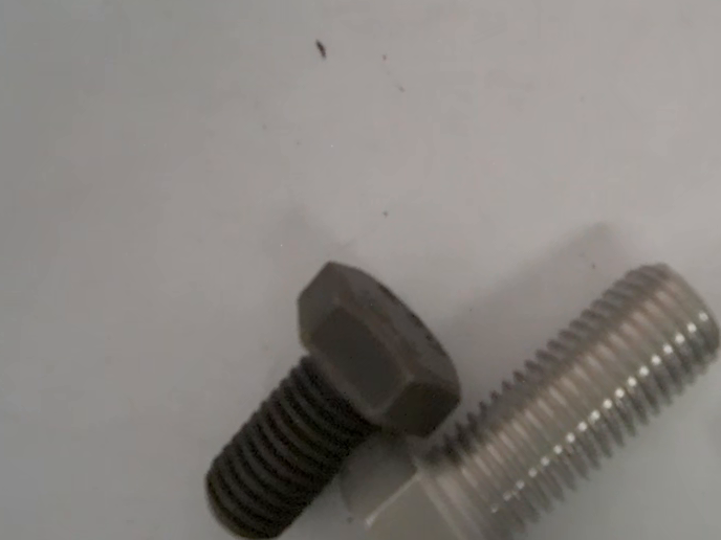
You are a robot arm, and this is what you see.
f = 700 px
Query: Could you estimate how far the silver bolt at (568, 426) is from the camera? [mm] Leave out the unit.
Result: 85
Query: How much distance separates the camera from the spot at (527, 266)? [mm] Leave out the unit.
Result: 102
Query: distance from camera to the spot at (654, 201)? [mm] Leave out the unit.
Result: 100
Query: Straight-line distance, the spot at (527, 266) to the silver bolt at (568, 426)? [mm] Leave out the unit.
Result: 25
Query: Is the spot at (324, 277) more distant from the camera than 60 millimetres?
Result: Yes.
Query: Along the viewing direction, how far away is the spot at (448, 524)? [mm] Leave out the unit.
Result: 79
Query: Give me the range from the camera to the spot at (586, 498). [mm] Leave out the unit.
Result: 98
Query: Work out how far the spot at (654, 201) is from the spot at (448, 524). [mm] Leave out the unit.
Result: 53
